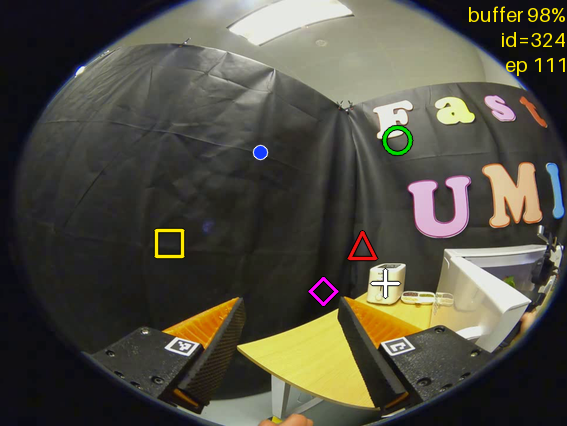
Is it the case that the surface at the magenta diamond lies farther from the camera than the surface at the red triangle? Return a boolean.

False

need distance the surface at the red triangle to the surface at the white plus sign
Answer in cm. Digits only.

34.3

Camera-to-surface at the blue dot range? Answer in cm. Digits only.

65.3

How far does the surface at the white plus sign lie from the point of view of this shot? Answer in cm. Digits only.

56.7

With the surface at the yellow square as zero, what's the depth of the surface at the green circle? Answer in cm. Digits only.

39.3

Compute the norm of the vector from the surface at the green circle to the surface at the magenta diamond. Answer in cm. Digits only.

97.0

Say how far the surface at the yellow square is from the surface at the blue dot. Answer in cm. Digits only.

46.2

